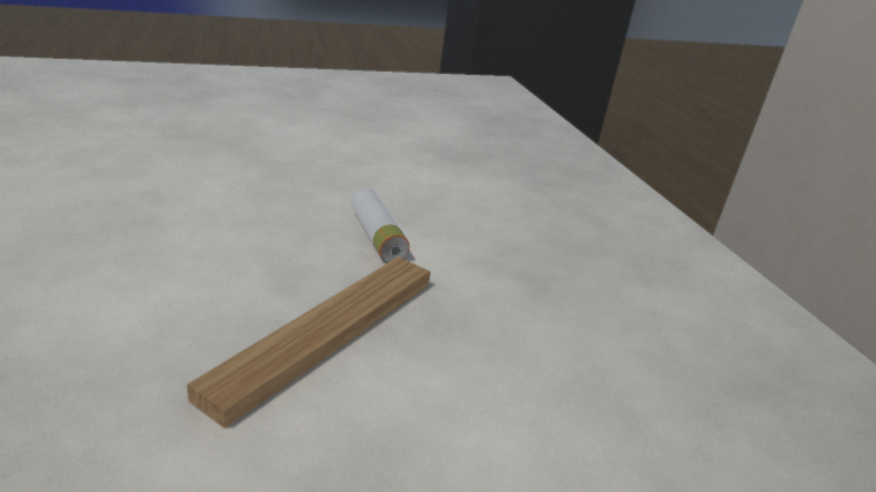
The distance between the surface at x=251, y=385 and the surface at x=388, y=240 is 0.103 meters.
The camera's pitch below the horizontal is 29°.
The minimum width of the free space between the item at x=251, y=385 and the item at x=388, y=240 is 0.005 meters.
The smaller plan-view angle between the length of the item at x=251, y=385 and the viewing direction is 29°.
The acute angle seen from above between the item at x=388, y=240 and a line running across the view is 69°.
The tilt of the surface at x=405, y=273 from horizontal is 0°.
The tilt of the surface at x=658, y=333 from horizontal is 0°.
